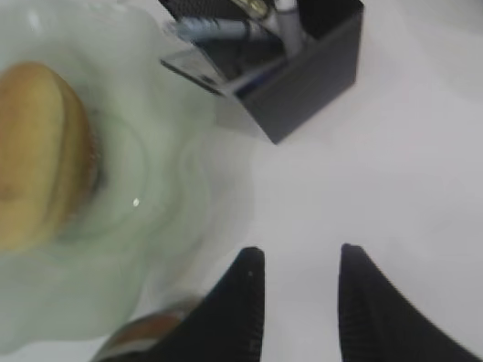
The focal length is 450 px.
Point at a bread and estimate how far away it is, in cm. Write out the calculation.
Position in the image: (47, 160)
Edges: (47, 67), (47, 240)
Apparent span = 240 − 67 = 173 px
Real span ≈ 10.5 cm
Depth = focal length × real span ÷ apparent span = 450 × 10.5 ÷ 173 = 27.3 cm
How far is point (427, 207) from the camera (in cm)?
29.0
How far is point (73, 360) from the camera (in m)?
0.30
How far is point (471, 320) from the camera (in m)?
0.28
